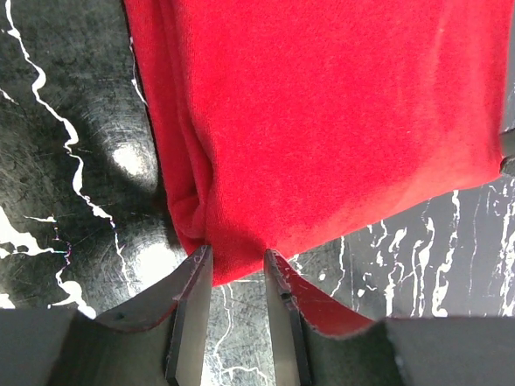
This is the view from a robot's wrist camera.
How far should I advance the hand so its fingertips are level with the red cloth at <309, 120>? approx. 58mm
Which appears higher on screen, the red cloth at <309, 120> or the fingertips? the red cloth at <309, 120>
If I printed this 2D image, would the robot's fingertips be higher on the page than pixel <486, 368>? yes
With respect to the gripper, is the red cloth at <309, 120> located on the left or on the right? right
